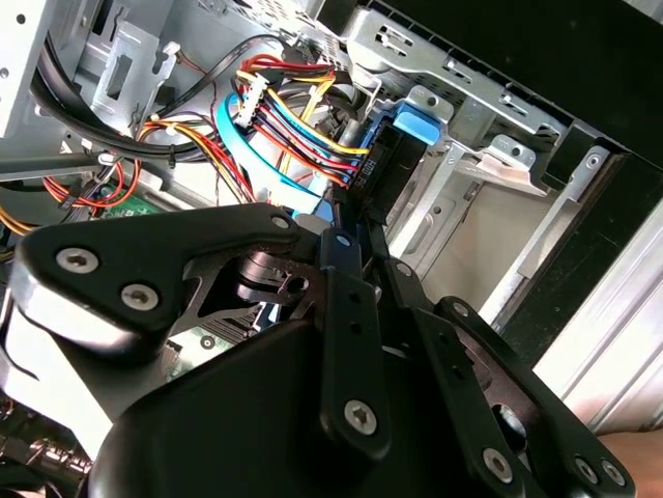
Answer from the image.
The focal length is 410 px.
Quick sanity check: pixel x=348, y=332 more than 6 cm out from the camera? Yes
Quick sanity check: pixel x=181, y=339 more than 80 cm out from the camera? No
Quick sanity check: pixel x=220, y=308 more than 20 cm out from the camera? No
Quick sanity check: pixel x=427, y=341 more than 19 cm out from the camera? No
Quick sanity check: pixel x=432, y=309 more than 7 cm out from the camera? Yes
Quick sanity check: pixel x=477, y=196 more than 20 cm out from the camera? Yes
